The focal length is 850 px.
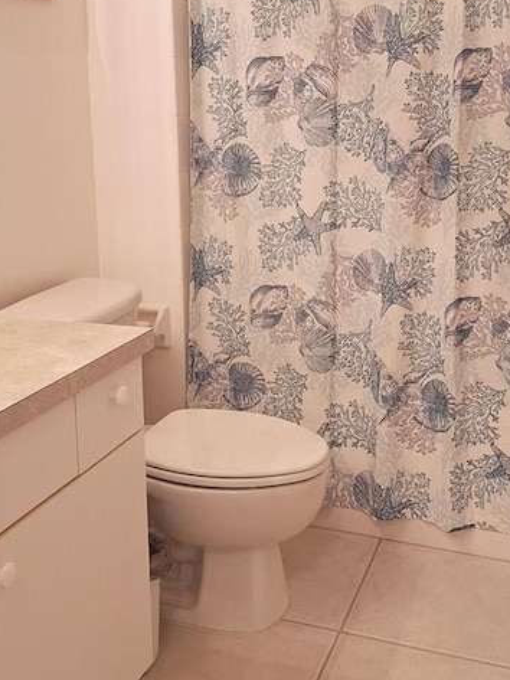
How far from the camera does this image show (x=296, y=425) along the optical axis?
6.90ft

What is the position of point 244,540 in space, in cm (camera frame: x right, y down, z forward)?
(-2, 44, 195)

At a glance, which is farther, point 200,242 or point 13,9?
point 200,242

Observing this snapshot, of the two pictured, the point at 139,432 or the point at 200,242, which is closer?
the point at 139,432

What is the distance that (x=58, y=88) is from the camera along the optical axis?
7.07 feet

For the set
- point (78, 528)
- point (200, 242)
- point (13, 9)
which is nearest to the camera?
point (78, 528)

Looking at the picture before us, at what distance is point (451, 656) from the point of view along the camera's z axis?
1.96m

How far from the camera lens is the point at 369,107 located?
210cm

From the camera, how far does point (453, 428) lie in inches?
88.2

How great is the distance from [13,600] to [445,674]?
102cm

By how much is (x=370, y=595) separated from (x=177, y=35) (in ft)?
4.96

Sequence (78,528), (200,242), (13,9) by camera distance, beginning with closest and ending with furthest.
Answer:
(78,528)
(13,9)
(200,242)

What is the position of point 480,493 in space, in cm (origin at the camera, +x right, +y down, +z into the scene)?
(60, 40, 229)

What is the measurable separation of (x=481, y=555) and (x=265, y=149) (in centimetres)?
123

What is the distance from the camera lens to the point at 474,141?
80.3 inches

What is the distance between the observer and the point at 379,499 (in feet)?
7.76

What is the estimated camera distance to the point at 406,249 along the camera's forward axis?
215 cm

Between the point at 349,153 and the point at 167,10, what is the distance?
600 millimetres

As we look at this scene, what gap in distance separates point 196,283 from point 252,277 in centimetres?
17

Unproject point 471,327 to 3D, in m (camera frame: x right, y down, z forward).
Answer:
(0.55, -0.03, 2.16)

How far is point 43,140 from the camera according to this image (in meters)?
2.12

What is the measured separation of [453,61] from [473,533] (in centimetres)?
124

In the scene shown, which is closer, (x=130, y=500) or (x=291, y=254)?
(x=130, y=500)
